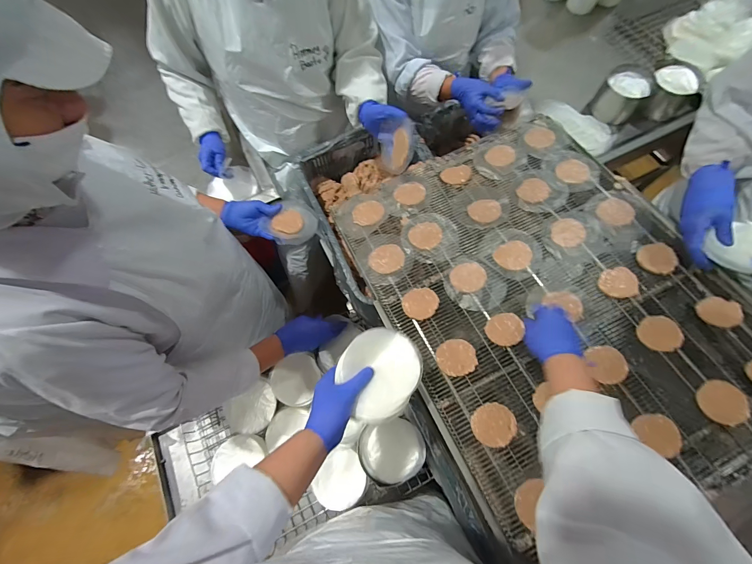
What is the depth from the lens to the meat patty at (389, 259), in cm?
69.5
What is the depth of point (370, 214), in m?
0.742
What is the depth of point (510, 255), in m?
0.674
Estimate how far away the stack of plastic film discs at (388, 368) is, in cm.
52.5
